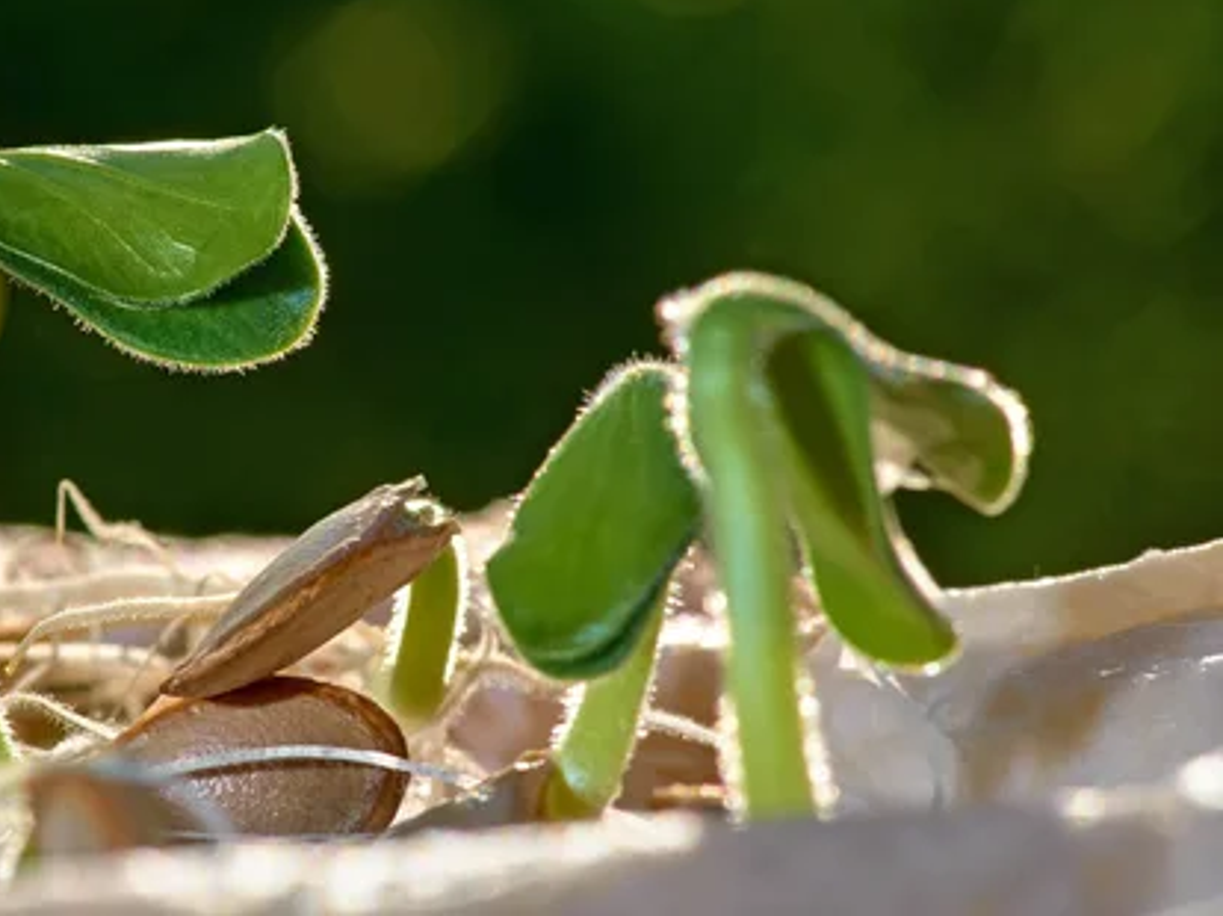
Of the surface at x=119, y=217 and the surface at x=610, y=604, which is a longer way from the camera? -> The surface at x=119, y=217
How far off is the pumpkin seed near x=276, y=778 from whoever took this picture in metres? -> 0.181 m
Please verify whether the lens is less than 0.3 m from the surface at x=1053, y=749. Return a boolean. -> True
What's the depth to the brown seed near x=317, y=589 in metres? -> 0.182 m
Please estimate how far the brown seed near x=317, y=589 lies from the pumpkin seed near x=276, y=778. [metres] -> 0.009 m
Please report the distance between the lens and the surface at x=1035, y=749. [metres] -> 0.185 m
